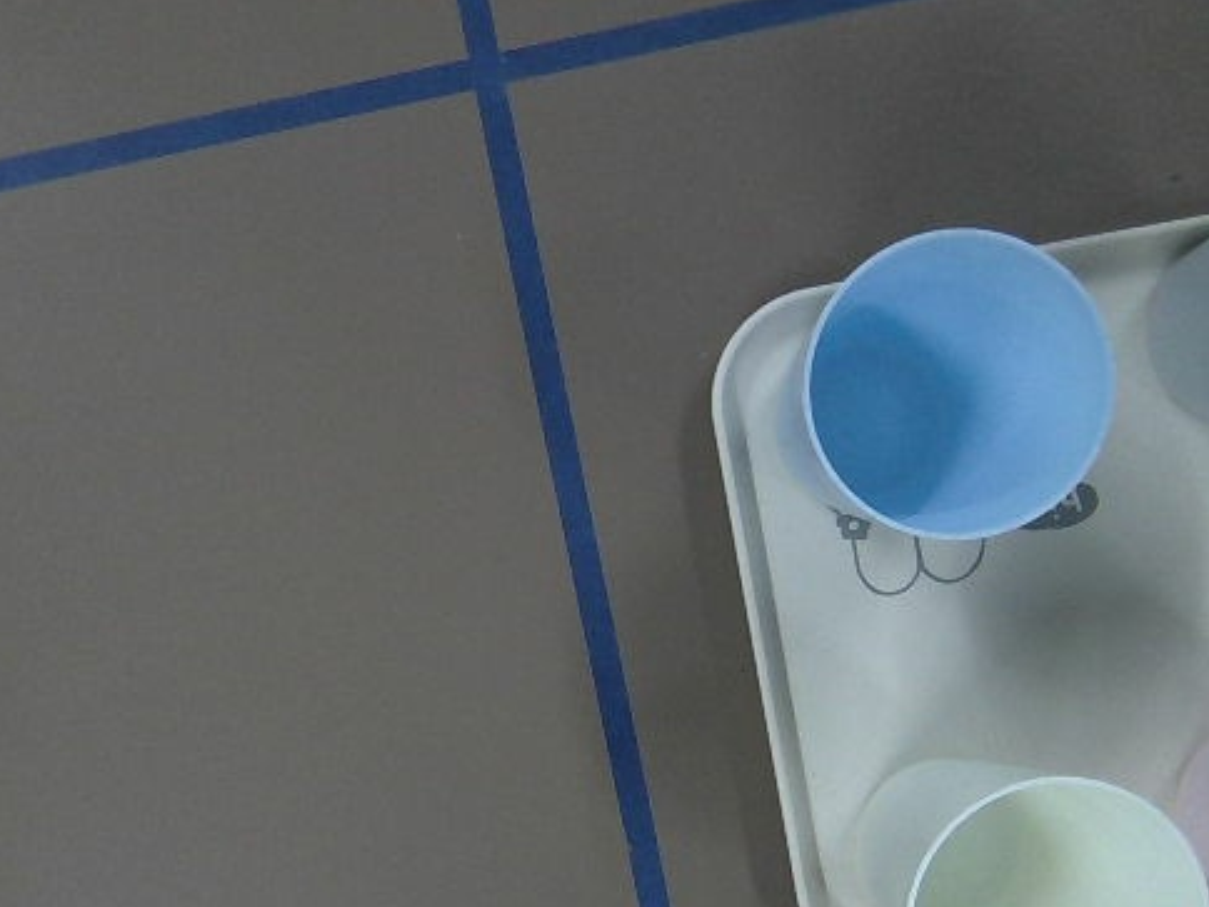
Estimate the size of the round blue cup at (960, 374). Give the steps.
Actual span ~ 8.0 cm
Edges: (960, 228), (960, 538)
Apparent span = 538 - 228 = 310 px
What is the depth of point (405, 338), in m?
0.376
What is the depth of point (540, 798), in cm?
38.2
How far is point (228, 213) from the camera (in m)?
0.375
